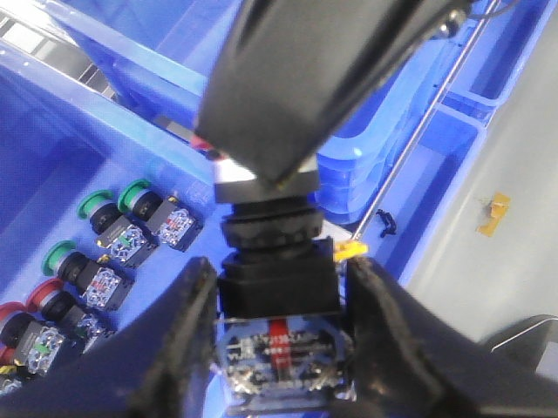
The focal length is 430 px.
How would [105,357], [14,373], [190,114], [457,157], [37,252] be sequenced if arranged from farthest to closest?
[457,157], [37,252], [14,373], [190,114], [105,357]

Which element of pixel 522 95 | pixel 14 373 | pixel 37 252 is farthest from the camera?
pixel 522 95

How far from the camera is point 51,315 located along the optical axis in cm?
38.2

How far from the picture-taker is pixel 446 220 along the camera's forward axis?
1.228 m

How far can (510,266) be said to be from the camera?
3.743 ft

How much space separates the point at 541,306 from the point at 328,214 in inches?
38.10

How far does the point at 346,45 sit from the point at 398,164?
0.362 metres

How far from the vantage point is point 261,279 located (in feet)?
0.331

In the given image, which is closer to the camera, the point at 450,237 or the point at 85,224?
the point at 85,224

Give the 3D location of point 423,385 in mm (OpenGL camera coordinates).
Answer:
(22, -31, -68)

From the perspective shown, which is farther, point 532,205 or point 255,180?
point 532,205

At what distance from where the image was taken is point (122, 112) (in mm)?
292

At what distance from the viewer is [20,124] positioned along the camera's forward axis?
1.322 ft

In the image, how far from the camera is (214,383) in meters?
0.112

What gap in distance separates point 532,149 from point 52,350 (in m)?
1.317

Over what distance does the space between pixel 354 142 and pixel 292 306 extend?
18.1 cm

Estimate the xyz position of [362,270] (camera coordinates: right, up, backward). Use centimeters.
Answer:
(2.0, -2.0, -10.4)

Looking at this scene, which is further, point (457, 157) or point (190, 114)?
point (457, 157)

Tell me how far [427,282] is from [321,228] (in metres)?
1.156

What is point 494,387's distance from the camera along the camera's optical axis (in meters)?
0.059

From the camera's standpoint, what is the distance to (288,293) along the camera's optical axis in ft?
0.331

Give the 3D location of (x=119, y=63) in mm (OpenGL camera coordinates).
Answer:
(-123, 97, -331)

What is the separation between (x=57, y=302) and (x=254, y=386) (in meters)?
0.346
